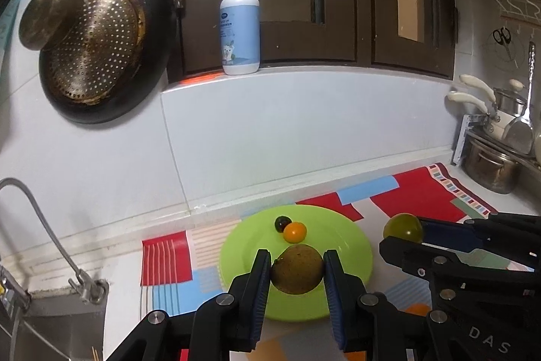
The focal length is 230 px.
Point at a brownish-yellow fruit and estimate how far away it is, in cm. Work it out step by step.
Pixel: (298, 270)
Edge pixels: (280, 290), (316, 250)
Span in the image = √((316 − 280)² + (290 − 250)²) = 54 px
True span ≈ 2.7 cm
Distance = focal length × true span / span in the image = 230 × 2.7 / 54 = 11.5 cm
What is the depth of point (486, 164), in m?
0.46
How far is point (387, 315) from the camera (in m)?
0.07
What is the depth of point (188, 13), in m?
0.25
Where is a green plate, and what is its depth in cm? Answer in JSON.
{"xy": [329, 230], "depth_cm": 37.0}
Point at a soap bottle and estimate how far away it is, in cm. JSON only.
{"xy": [239, 9], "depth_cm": 23.8}
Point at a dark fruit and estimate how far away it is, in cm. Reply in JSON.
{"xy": [283, 221], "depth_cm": 36.7}
